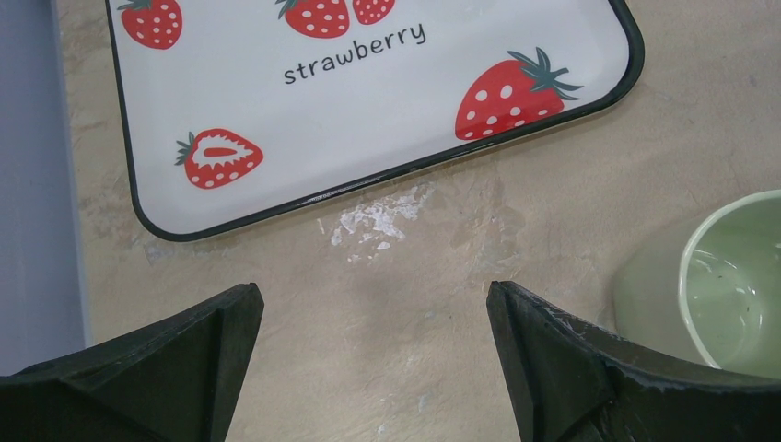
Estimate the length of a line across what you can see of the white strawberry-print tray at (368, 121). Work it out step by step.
Real span ≈ 31.2 cm
Edge pixels: (122, 121), (570, 121)
Apparent span = 570 − 122 = 448 px
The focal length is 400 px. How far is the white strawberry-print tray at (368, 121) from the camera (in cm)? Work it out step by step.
Depth = focal length × real span / apparent span = 400 × 31.2 / 448 = 27.9 cm
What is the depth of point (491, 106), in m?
0.265
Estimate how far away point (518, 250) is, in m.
0.249
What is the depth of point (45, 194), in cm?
30.3
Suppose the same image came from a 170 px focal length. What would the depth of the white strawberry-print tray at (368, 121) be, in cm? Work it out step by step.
Depth = focal length × real span / apparent span = 170 × 31.2 / 448 = 11.8 cm
